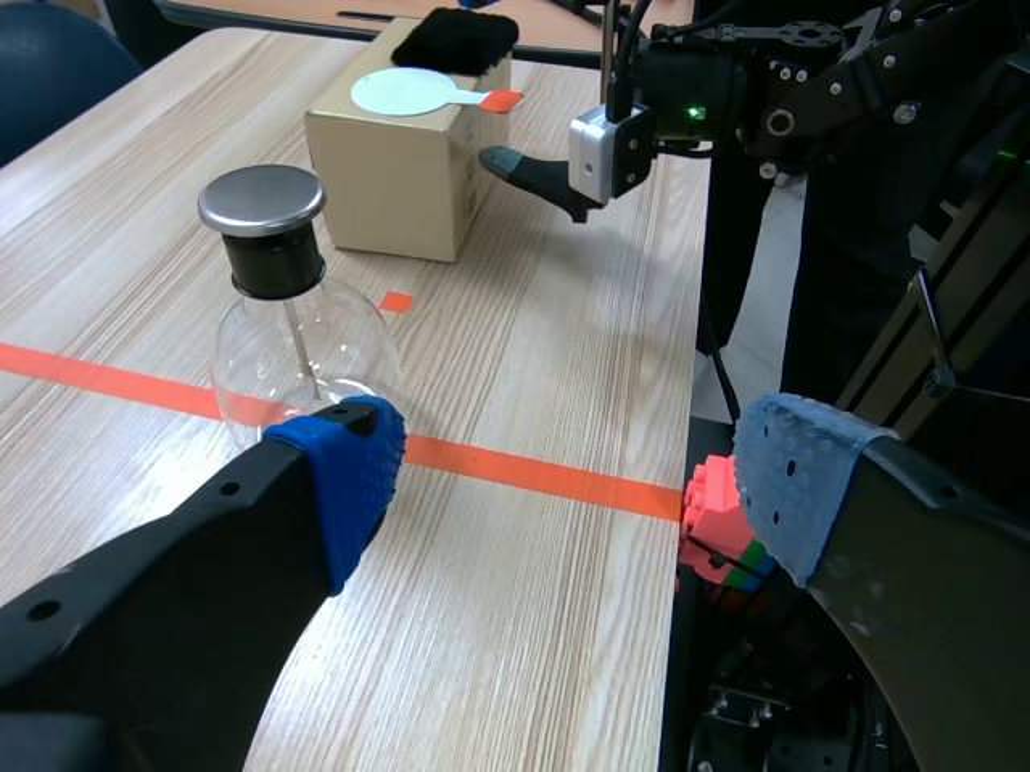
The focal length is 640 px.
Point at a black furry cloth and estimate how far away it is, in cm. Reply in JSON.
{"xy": [456, 41], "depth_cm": 45.1}
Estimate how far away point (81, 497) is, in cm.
33.3
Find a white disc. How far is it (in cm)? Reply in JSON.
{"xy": [406, 89], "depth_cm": 41.9}
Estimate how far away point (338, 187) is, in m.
0.437
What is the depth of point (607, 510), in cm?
33.8
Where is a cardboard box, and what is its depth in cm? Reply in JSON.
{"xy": [406, 180], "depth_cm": 42.3}
